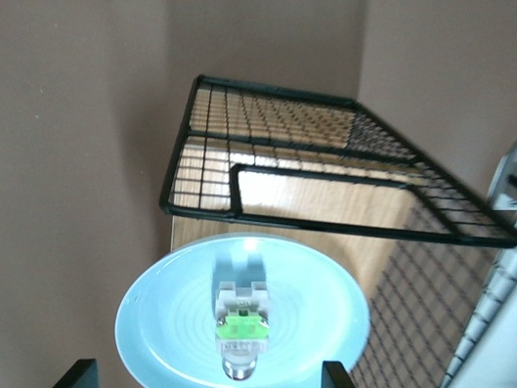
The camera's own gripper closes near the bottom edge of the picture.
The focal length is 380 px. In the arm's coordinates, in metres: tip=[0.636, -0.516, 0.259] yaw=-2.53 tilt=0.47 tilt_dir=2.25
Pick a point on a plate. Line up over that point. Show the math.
Plate: pixel (319, 320)
Where the gripper would land: (211, 251)
Offset right in the image ≈ 0.078 m
Offset up in the image ≈ -0.068 m
Image right, in the arm's axes = (cos(yaw), sin(yaw)) = (cos(-2.53), sin(-2.53)) = (-0.819, -0.574)
Image up, in the arm's axes = (-sin(yaw), cos(yaw)) = (0.574, -0.819)
Move = offset right × image right + offset up × image up = 0.078 × (-0.819, -0.574) + (-0.068) × (0.574, -0.819) = (-0.103, 0.011) m
Goal = tip + move = (0.636, -0.516) + (-0.103, 0.011) = (0.533, -0.505) m
Length of the move = √((-0.103)² + 0.011²) = 0.104 m
Lined up already (within 0.02 m)? 0.104 ≥ 0.02, so no
